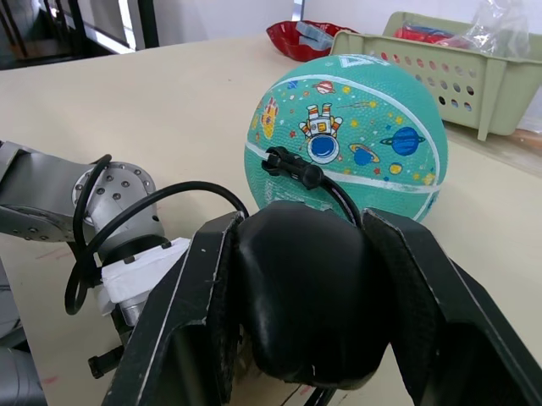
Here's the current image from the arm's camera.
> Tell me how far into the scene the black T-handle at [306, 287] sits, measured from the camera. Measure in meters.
0.069 m
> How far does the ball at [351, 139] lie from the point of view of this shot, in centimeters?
23.4 cm
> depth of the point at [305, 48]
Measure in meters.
0.699 m
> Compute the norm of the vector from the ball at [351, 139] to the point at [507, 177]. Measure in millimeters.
328 mm
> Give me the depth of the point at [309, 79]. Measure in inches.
10.1 in
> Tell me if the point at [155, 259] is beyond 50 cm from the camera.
no
